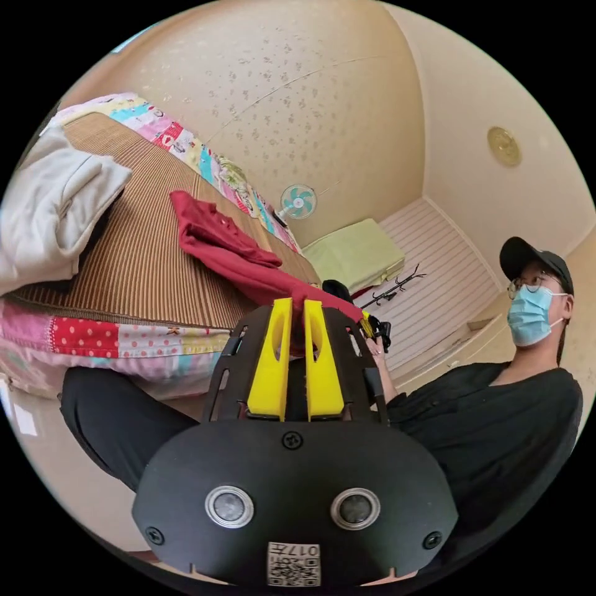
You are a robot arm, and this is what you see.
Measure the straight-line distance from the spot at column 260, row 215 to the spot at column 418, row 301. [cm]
280.1 centimeters.

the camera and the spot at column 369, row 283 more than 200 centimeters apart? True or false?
True.

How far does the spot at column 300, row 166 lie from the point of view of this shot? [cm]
164.4 centimeters.

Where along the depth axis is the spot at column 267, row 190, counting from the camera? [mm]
1774 millimeters.

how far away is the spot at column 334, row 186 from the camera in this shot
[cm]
205.4 centimeters.

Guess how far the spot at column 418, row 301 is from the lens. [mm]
2650 millimeters.

